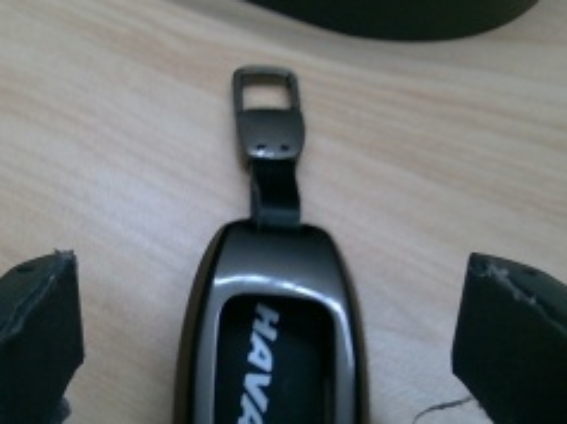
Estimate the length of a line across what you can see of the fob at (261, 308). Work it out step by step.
True span ≈ 3.7 cm
Edges: (189, 308), (356, 308)
Apparent span = 356 − 189 = 167 px
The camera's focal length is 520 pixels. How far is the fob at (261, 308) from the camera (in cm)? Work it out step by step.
Depth = focal length × true span ÷ apparent span = 520 × 3.7 ÷ 167 = 11.5 cm
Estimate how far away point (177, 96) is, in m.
0.170
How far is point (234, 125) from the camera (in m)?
0.165
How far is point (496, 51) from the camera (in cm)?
18.5
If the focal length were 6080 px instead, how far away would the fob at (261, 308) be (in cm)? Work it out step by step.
Depth = focal length × true span ÷ apparent span = 6080 × 3.7 ÷ 167 = 134.7 cm
